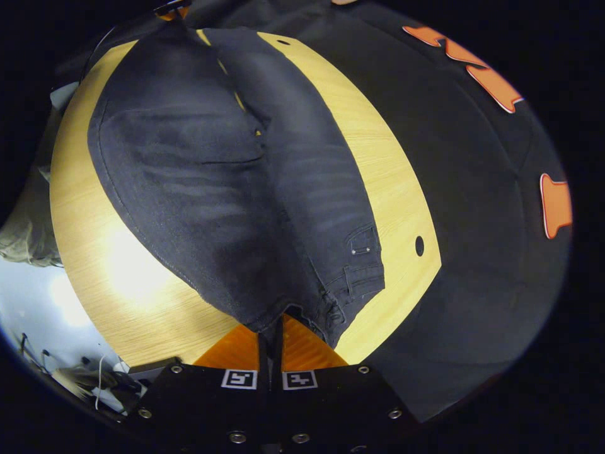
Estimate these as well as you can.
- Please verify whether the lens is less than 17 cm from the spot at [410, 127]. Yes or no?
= No
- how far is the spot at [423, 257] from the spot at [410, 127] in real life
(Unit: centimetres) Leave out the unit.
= 37.2
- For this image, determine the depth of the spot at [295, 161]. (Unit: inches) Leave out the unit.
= 9.2
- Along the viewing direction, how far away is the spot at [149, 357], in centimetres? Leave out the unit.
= 11.0
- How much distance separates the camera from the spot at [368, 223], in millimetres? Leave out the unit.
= 292
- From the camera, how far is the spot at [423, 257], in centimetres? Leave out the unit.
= 42.8
